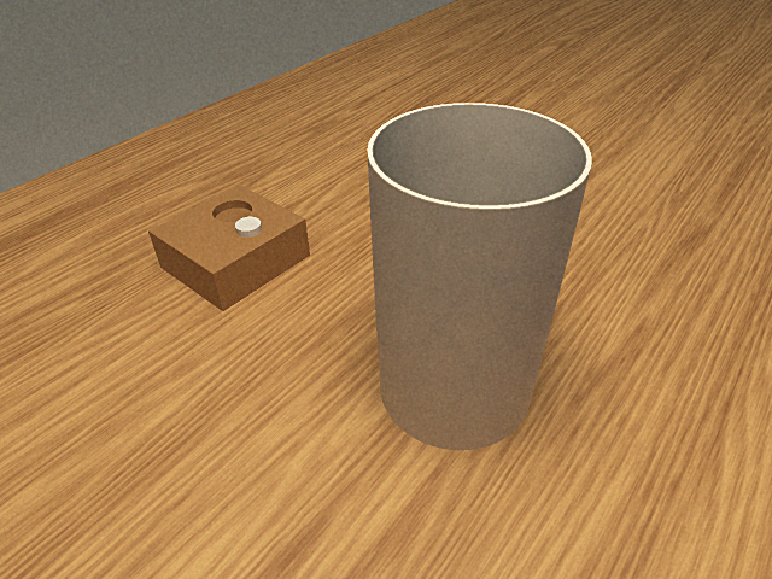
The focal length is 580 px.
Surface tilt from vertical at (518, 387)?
1 deg
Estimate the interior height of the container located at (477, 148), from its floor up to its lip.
0.20 meters
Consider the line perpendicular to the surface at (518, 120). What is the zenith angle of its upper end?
90 deg
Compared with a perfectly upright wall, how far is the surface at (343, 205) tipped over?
90 deg
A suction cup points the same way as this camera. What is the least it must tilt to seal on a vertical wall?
41 deg
